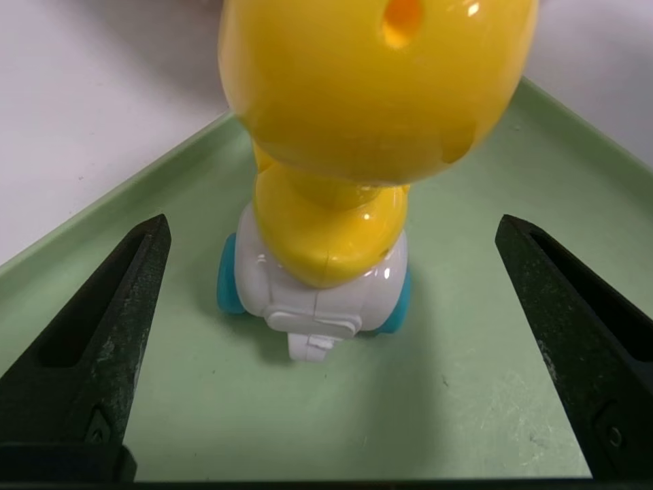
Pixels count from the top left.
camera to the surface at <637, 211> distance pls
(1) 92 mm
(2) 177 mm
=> (2) 177 mm
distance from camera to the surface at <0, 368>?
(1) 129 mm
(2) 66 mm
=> (1) 129 mm
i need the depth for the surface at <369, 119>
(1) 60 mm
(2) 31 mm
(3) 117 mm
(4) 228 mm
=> (1) 60 mm
